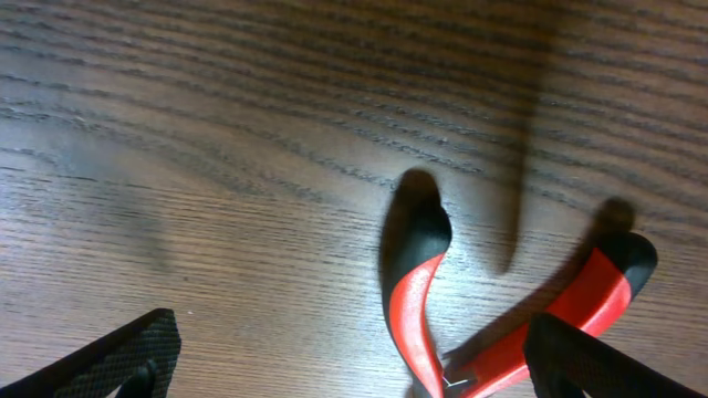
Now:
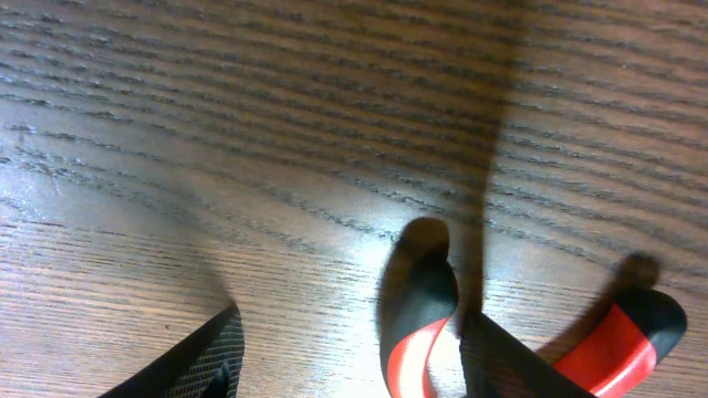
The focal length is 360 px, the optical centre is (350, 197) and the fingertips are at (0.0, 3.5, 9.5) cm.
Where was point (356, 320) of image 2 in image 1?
[359, 269]
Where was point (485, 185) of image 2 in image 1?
[473, 133]
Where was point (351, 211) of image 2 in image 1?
[354, 160]
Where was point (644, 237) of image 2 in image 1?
[619, 182]
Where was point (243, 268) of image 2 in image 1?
[257, 218]
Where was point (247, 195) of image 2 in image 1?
[261, 146]
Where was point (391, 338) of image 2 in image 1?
[391, 281]
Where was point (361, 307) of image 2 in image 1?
[364, 256]
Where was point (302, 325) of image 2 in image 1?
[310, 275]
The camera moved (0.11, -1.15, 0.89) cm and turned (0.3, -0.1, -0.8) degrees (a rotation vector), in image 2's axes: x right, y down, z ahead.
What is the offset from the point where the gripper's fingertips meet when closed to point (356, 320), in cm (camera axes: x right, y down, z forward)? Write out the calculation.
In image 1: (359, 269)
Lens distortion: small
Without the rotation = (359, 269) rotated by (-0.3, 0.1, 0.8) degrees = (359, 271)
Shift in y = 271 − 320 = -49 px
Pixels from centre = 271 − 197 = 74 px
Depth = (focal length × move down − pixels from centre × move ahead) / shift = (360 × (-1.15) − 74 × 0.89) / (-49) = (-414 − 65.86) / (-49) = -479.86 / (-49) = 9.8 cm
Right of the camera = (x − centre x) × depth / focal length = (356 − 350) × 9.8 / 360 = 0.2 cm
Down from the camera = (y − centre y) × depth / focal length = (320 − 197) × 9.8 / 360 = 3.3 cm
From the fingertips = (right, down, depth) − fingertips = (0.2, 3.3, 9.8) − (0.0, 3.5, 9.5) = (0.2, -0.2, 0.3) cm
Between the fingers? yes
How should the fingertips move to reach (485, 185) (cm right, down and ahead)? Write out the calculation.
In image 1: (473, 133)
Lens distortion: small
Without the rotation = (473, 133) rotated by (-0.3, 0.1, 0.8) degrees = (474, 137)
Shift in y = 137 − 185 = -48 px
Pixels from centre = 137 − 197 = -60 px
Depth = (focal length × move down − pixels from centre × move ahead) / shift = (360 × (-1.15) − (-60) × 0.89) / (-48) = (-414 − (-53.4)) / (-48) = -360.6 / (-48) = 7.5 cm
Right of the camera = (x − centre x) × depth / focal length = (485 − 350) × 7.5 / 360 = 2.8 cm
Down from the camera = (y − centre y) × depth / focal length = (185 − 197) × 7.5 / 360 = -0.2 cm
From the fingertips = (right, down, depth) − fingertips = (2.8, -0.2, 7.5) − (0.0, 3.5, 9.5) = (2.8, -3.7, -2.0) cm
Between the fingers? no
